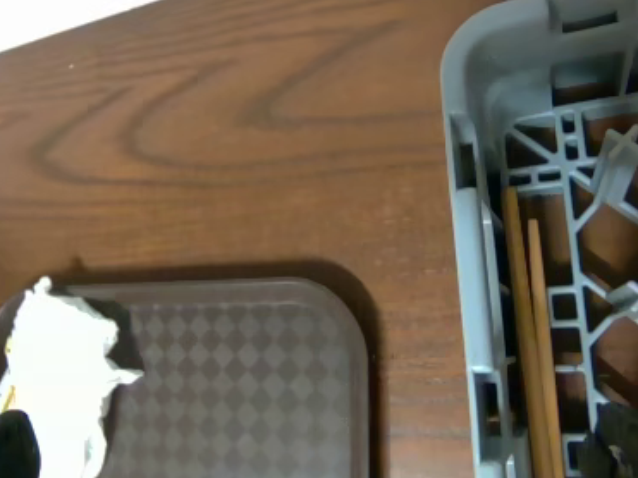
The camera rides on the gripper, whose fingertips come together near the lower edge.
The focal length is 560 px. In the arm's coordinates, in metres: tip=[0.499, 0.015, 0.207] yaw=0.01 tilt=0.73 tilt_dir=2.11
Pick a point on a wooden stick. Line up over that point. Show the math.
Wooden stick: at (535, 229)
Spot straight below the gripper: (473, 391)
Offset right in the image ≈ 0.036 m
Offset up in the image ≈ 0.078 m
Image right, in the arm's axes = (cos(yaw), sin(yaw)) = (cos(0.01), sin(0.01)) = (1.000, 0.010)
Image up, in the arm's axes = (-sin(yaw), cos(yaw)) = (-0.010, 1.000)
Move = offset right × image right + offset up × image up = 0.036 × (1.000, 0.010) + 0.078 × (-0.010, 1.000) = (0.035, 0.078) m
Target = tip + move = (0.499, 0.015) + (0.035, 0.078) = (0.534, 0.093) m
Distance to move = √(0.035² + 0.078²) = 0.085 m
Lined up already (within 0.02 m)? 0.085 ≥ 0.02, so no
